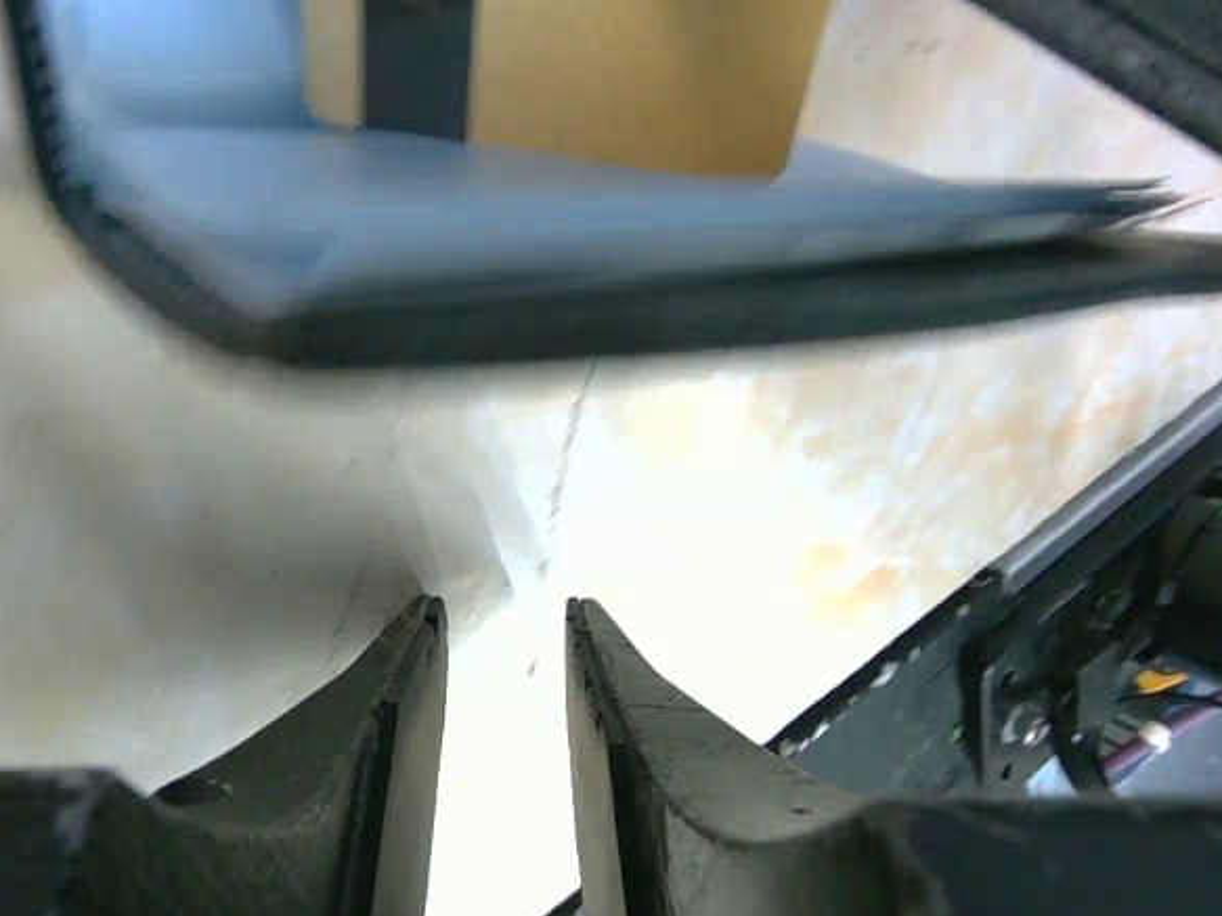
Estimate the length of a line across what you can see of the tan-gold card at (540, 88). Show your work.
Physical span ≈ 5.1 cm
Edge pixels: (307, 88), (805, 88)
Apparent span = 805 − 307 = 498 px
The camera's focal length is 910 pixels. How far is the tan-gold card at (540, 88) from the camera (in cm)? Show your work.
Depth = focal length × physical span / apparent span = 910 × 5.1 / 498 = 9.3 cm
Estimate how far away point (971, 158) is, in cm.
18.5
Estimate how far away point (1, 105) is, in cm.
9.9
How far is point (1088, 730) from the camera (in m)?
0.29
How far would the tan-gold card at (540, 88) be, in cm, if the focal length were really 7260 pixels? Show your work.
Depth = focal length × physical span / apparent span = 7260 × 5.1 / 498 = 74.3 cm
